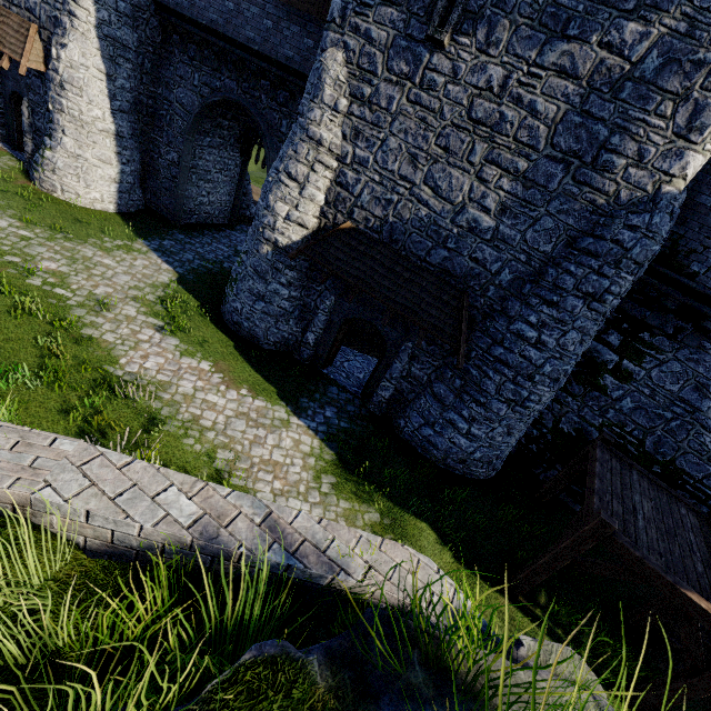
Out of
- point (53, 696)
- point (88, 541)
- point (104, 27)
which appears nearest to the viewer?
point (53, 696)

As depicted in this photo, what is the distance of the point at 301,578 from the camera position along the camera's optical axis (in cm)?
286

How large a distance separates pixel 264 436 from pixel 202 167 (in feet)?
50.1

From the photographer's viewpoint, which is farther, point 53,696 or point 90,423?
point 90,423

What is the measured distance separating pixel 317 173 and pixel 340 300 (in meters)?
3.95

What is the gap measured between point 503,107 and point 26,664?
37.4 ft

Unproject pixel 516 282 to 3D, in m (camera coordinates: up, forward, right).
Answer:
(1.98, 9.68, 4.37)

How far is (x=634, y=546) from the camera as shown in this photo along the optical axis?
6941 millimetres

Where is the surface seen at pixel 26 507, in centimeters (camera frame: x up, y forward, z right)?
(-107, 252, -233)

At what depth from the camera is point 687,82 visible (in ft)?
23.5

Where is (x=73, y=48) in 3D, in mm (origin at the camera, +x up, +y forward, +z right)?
(11651, 13484, -10682)

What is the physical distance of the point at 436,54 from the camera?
8.78 metres

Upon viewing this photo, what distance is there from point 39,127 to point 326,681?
909 inches

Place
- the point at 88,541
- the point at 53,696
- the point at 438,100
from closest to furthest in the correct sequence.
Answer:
1. the point at 53,696
2. the point at 88,541
3. the point at 438,100

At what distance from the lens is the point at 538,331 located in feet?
30.6

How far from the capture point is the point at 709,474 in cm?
1014

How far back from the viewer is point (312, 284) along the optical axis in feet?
40.9

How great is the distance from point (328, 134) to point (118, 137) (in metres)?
11.6

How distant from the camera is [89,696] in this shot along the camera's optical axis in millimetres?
1895

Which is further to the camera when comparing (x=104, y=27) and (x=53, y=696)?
(x=104, y=27)

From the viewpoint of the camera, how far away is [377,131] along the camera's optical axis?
9938 millimetres

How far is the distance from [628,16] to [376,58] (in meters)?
5.51

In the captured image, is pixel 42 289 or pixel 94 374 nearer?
pixel 94 374
